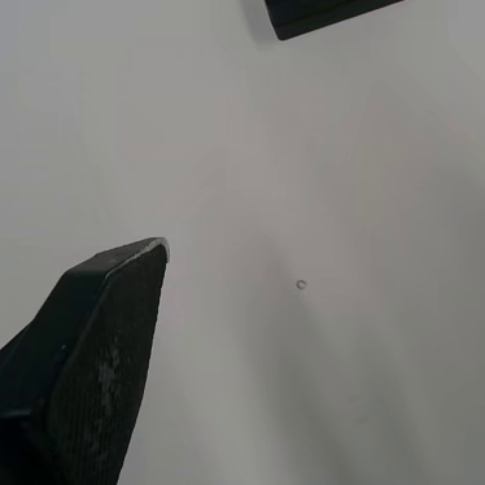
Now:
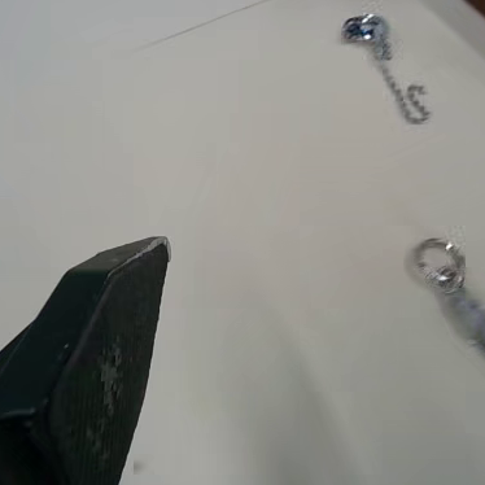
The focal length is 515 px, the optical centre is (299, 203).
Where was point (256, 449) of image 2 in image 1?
[424, 260]
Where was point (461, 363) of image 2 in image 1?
out of view
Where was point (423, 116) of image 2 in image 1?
out of view
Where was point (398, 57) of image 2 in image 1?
out of view
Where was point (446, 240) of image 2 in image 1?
out of view
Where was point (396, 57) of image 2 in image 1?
out of view
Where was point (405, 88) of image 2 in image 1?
out of view
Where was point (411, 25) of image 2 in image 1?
out of view
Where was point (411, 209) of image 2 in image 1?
out of view
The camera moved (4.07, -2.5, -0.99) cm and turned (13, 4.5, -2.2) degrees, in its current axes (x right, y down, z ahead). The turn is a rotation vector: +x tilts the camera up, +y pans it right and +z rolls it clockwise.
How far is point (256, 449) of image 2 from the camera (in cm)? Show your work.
Match in image 1: (424, 260)
Lens distortion: small
With the camera's turn undone = (424, 260) rotated by (-13, -4.5, 2.2) degrees = (383, 386)
Shift in x = 383 - 256 = 127 px
Pixels from centre = 383 - 299 = 84 px
Depth = (focal length * move right - pixels from centre * move ahead) / shift = (515 * 4.07 - 84 * (-0.99)) / 127 = (2096.05 - (-83.16)) / 127 = 2179.21 / 127 = 17.2 cm
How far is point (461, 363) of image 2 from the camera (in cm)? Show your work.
Match in image 1: out of view, so can't triangulate
Estimated depth ~ 18.1 cm
